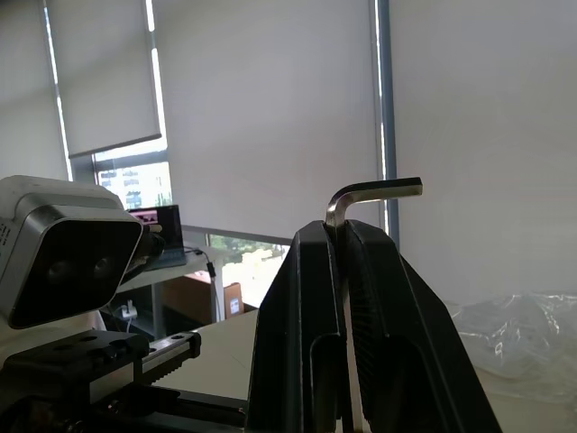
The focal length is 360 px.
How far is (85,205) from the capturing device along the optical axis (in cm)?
12.9

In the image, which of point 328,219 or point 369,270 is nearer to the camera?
point 369,270

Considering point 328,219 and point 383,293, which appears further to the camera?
point 328,219

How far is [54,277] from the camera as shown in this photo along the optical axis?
119 millimetres

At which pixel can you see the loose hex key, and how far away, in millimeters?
[346,202], 93 millimeters

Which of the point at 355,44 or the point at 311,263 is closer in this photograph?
the point at 311,263

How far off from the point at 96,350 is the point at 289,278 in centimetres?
9.4

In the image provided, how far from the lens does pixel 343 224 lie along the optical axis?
93 mm

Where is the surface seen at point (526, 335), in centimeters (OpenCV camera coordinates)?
(30.9, 15.1, 44.9)

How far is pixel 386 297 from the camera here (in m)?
0.064

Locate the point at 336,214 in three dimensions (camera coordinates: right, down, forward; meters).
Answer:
(0.014, -0.001, 0.093)

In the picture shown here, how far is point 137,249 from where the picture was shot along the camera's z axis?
15.3 centimetres

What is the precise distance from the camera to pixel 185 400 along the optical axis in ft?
0.414

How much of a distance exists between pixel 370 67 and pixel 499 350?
67.7 cm

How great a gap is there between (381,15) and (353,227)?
88.7cm

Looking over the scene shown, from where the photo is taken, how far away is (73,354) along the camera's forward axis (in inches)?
4.76

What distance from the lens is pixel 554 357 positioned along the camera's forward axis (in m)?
0.427

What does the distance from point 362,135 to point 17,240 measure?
860 millimetres
